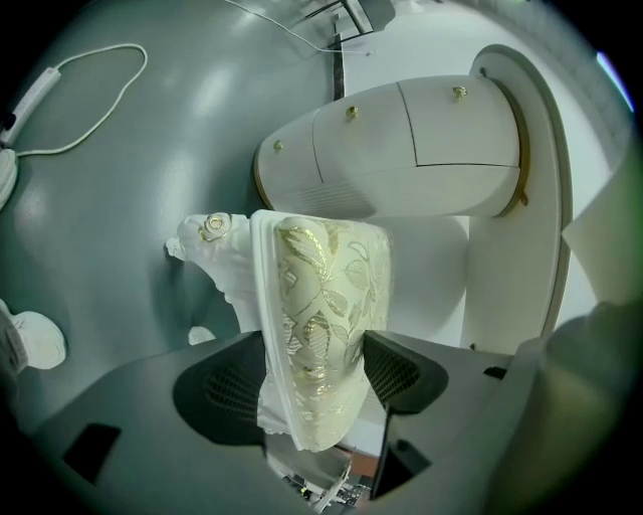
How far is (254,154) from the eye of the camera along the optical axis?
452 millimetres

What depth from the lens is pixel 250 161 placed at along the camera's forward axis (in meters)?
0.446

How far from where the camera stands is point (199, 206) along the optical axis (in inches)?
13.11

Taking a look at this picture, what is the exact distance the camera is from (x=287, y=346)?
75mm
